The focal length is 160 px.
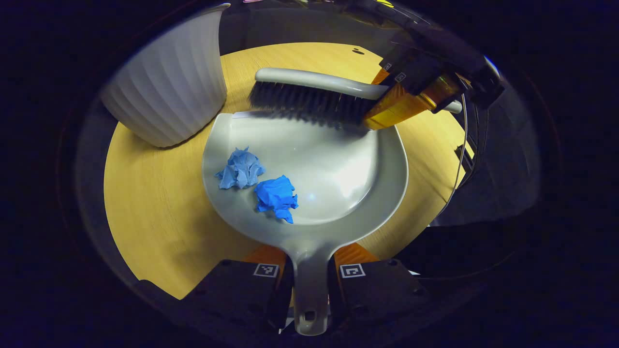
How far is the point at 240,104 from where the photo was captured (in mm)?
202

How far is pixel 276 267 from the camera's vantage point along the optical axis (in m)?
0.073

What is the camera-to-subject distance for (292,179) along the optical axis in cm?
15.5

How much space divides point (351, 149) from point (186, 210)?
0.222 metres

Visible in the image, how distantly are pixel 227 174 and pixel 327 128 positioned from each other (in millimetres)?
115

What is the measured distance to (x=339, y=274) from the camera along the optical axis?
6.6 centimetres

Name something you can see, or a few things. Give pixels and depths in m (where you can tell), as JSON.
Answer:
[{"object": "desktop", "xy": [154, 213]}, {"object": "white ribbed garbage bin", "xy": [169, 87]}, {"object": "grey dustpan", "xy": [338, 164], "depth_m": 0.161}, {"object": "grey broom", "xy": [309, 97], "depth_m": 0.136}]

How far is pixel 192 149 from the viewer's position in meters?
0.172

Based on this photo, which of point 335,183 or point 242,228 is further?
point 335,183

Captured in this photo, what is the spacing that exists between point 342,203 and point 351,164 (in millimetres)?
48

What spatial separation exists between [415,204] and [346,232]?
5.58 inches

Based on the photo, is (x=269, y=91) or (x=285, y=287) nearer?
(x=285, y=287)

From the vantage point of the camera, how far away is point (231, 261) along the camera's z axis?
0.072 m

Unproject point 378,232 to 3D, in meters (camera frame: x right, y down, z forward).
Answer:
(0.088, 0.080, 0.171)

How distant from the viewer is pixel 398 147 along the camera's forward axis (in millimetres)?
142

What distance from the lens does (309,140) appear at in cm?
15.9

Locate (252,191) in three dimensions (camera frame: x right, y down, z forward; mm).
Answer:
(-56, 16, 144)
